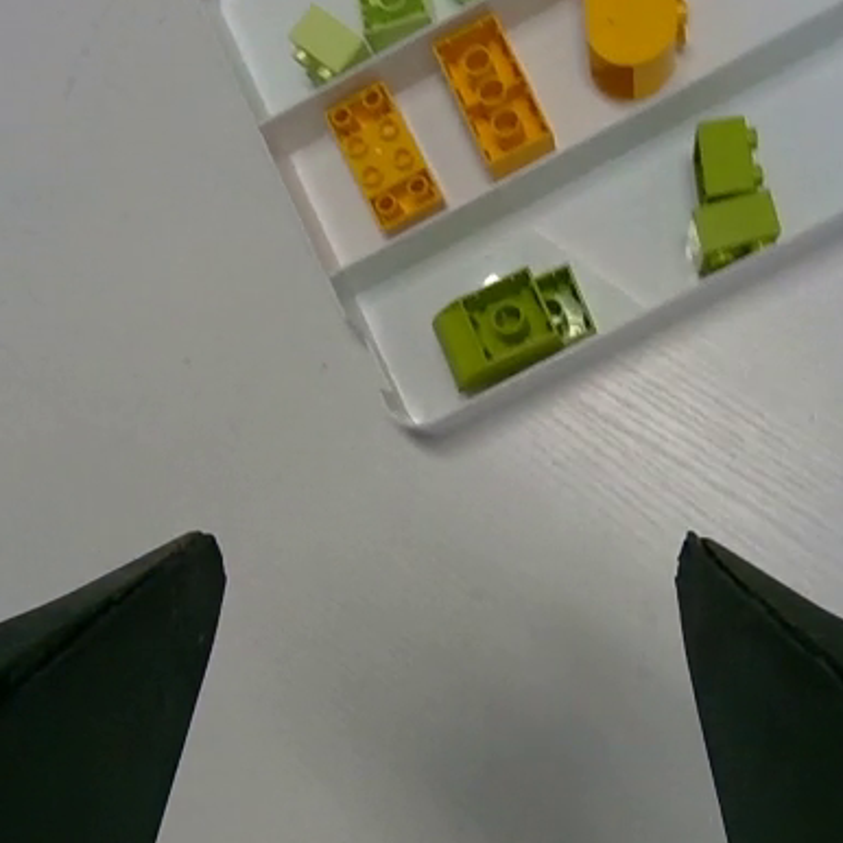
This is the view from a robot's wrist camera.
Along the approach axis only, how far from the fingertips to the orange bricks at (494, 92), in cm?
Approx. 29.1 centimetres.
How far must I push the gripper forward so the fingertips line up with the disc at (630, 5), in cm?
Approx. 29.3 centimetres.
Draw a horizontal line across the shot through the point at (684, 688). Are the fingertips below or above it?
Above.
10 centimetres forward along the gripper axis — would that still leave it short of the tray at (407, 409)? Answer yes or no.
Yes.
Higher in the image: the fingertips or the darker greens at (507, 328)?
The darker greens at (507, 328).
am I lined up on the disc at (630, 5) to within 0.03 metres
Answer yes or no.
No.
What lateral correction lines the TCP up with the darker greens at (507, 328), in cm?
1.4 centimetres right.
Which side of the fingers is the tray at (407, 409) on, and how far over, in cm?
3.1 centimetres left.
